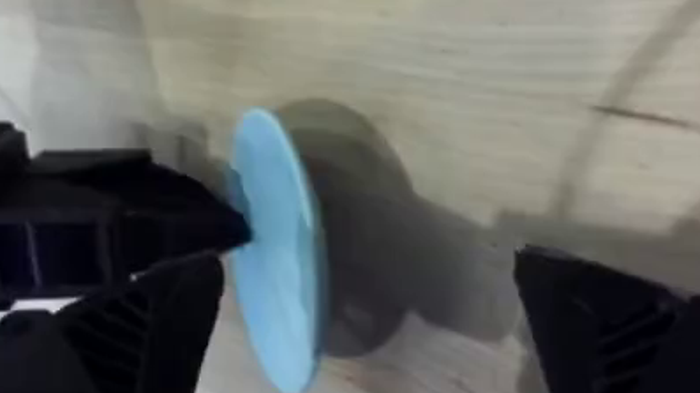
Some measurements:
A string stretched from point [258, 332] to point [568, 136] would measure 0.161m.
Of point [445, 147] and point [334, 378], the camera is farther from point [334, 378].
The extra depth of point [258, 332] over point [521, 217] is 0.066m.
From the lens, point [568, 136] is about 0.209m away.
